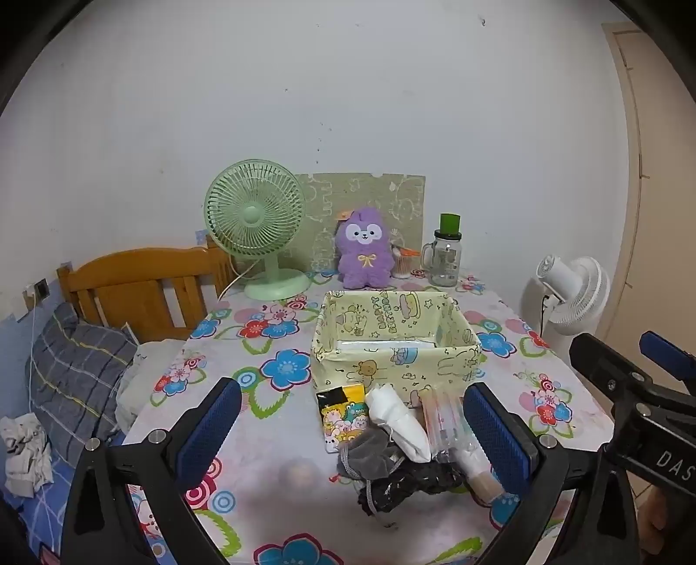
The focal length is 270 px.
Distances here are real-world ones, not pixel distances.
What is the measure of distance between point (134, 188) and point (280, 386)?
2.680 ft

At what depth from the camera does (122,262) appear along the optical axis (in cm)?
66.9

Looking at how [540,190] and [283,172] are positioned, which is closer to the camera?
[283,172]

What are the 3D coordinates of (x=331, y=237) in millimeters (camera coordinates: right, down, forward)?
(-54, -189, 745)

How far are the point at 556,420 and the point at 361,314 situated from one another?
1.131 ft

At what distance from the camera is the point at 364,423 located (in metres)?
0.265

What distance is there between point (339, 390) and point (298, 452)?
0.302ft

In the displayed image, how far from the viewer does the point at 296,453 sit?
264 mm

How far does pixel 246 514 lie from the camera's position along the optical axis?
0.617ft

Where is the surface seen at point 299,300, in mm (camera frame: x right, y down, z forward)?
(-117, -6, 610)

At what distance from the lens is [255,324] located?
20.38 inches

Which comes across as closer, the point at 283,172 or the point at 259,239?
the point at 283,172

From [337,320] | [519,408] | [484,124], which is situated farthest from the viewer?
[484,124]

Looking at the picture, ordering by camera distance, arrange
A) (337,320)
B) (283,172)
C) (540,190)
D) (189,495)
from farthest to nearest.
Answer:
(540,190)
(283,172)
(337,320)
(189,495)

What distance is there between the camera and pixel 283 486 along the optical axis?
0.224 m

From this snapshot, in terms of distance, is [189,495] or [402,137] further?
[402,137]

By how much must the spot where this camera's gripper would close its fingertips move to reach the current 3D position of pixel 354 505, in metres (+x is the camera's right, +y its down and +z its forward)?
(0.004, 0.162, 0.077)

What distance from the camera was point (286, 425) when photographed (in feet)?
0.988

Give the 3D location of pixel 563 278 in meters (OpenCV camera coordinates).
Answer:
(0.673, -0.078, 0.645)

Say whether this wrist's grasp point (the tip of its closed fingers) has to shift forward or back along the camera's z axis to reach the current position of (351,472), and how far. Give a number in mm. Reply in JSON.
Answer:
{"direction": "forward", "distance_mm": 87}

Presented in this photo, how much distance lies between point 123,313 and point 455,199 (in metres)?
1.233

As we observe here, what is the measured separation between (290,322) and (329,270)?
0.304 metres

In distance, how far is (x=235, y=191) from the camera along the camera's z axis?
18.16 inches

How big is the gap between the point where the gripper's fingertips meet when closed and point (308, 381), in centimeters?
26.2

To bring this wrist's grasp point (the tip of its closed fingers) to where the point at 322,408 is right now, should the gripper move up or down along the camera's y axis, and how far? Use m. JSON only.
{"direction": "down", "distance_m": 0.075}

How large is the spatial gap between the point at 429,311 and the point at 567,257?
2.826ft

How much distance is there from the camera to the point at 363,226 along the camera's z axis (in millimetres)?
667
